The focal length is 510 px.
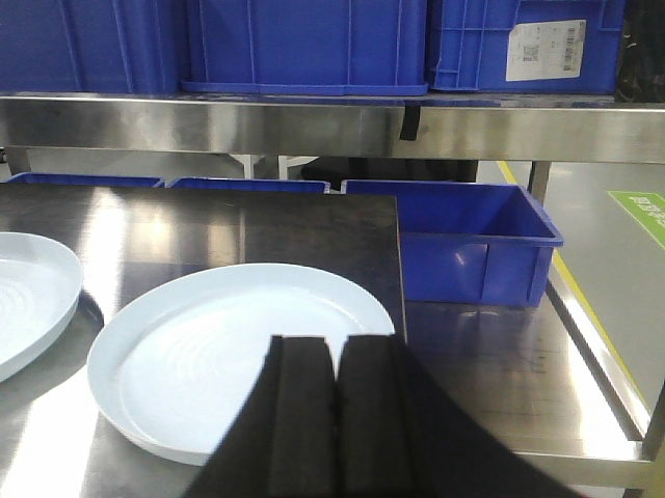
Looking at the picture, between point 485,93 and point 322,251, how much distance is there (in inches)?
17.15

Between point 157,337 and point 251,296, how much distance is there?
0.071m

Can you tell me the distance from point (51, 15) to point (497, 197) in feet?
3.053

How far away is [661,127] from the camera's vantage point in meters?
0.519

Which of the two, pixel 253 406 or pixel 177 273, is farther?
pixel 177 273

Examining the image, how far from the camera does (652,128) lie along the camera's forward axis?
0.523 meters

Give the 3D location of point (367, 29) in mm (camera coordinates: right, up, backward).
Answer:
(48, 280, -711)

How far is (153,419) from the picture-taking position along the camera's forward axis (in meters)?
0.267

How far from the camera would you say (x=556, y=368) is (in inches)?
37.47

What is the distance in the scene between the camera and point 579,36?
0.724 metres

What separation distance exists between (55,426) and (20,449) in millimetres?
18

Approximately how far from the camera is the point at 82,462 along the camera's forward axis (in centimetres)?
24.4

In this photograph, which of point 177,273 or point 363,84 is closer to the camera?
point 177,273

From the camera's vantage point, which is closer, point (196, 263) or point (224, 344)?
point (224, 344)

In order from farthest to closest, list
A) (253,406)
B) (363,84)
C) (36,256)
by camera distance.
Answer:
1. (363,84)
2. (36,256)
3. (253,406)

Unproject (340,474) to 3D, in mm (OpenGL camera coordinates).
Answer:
(1, -36, -77)

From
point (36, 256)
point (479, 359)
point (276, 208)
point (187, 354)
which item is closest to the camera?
point (187, 354)

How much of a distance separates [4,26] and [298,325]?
0.546 m

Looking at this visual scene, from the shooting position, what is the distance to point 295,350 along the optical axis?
0.106 m

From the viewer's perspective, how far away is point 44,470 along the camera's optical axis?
0.790ft

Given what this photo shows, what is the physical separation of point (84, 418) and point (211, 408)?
0.214 feet

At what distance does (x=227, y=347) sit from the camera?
31.9 centimetres

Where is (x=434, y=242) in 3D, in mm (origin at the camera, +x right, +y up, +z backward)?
(204, -20, -1026)
